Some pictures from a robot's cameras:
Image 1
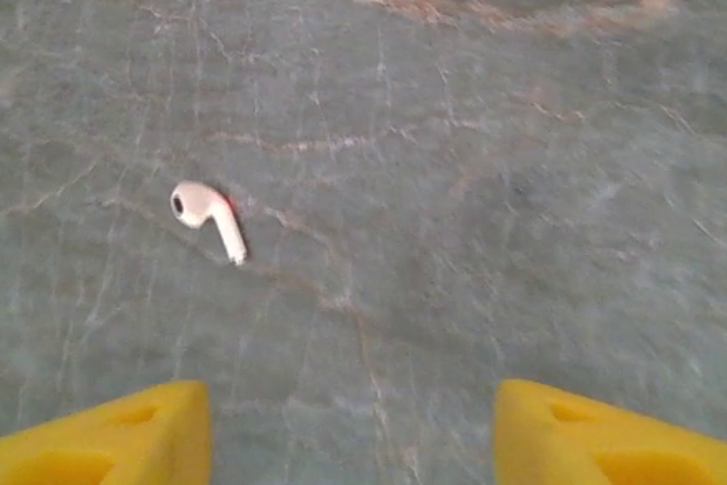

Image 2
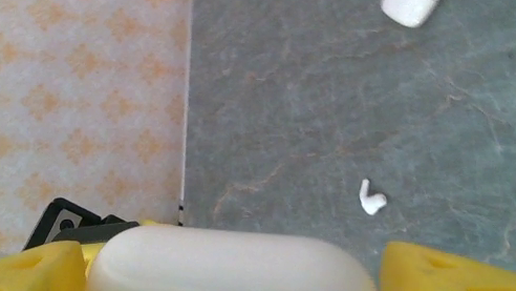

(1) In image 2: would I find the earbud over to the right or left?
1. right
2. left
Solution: 1.
